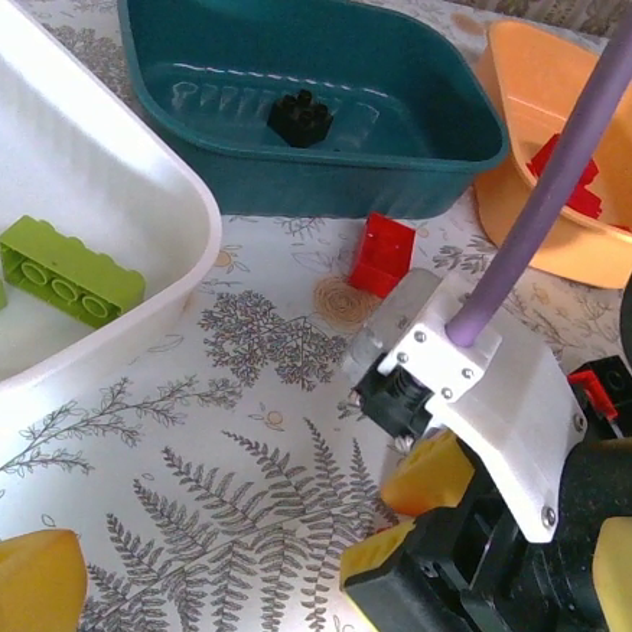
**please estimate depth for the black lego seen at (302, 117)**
The depth is 15.0 in.

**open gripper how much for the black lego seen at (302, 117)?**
1.6 in or so.

